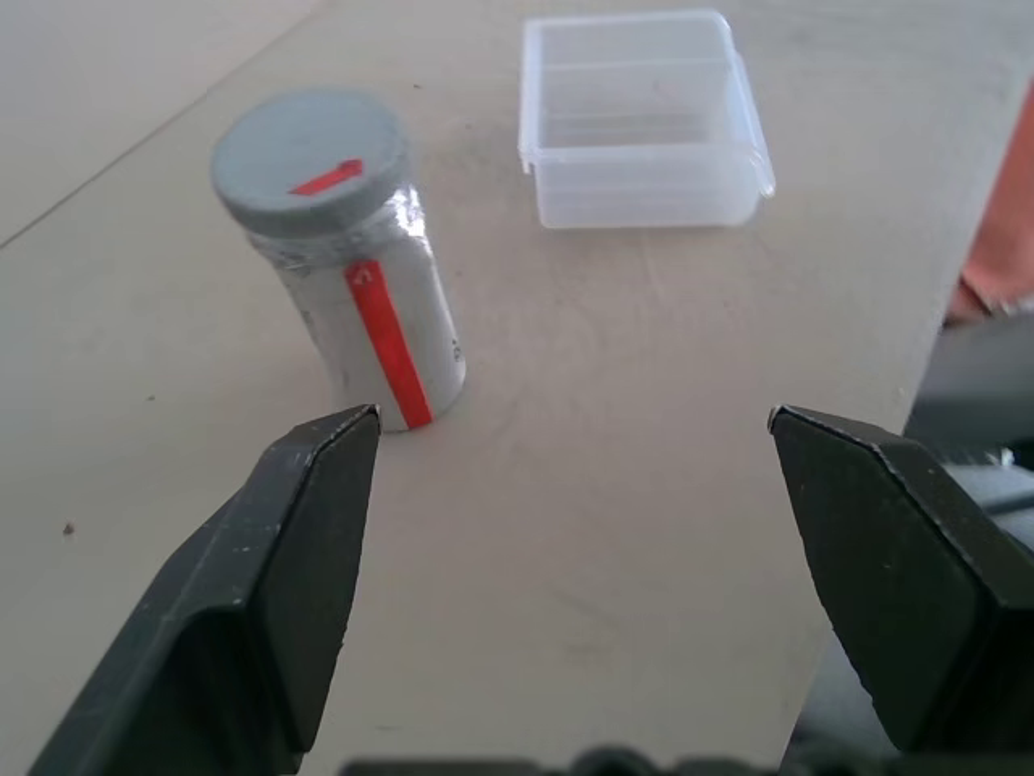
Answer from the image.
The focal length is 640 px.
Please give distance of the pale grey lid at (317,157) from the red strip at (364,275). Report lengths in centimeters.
Looks like 3.3 cm.

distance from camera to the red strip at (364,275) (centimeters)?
I'd estimate 17.8 cm.

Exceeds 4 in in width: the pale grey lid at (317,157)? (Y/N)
N.

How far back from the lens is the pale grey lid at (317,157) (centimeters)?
Around 16.2 cm.

